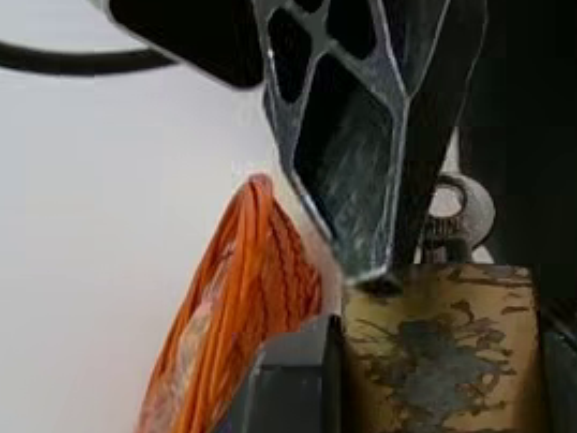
From the camera, how far is the surface at 419,326?
A. 7.4in B. 3.6in
Answer: B
Compute the norm of the vector from the surface at 324,224 to the surface at 327,380.
A. 1.0in B. 0.3in C. 0.6in
Answer: A
Tell me how far it is between the surface at 342,189 and the surface at 382,384.
A. 6.0in B. 3.2in C. 1.7in D. 0.9in
Answer: D
Report the depth value at the surface at 378,322.
A. 13.9in B. 7.2in C. 3.7in
Answer: C
Order the surface at 327,380 and the surface at 324,224 by distance to the camera: which is closest?
A. the surface at 324,224 B. the surface at 327,380
Answer: B
Can you tell how far the surface at 342,189 is from the camera?
A. 2.5in B. 3.9in C. 1.6in
Answer: B
How far away does the surface at 494,361 sit from the point where this was shot?
A. 5.2in B. 3.5in
Answer: B
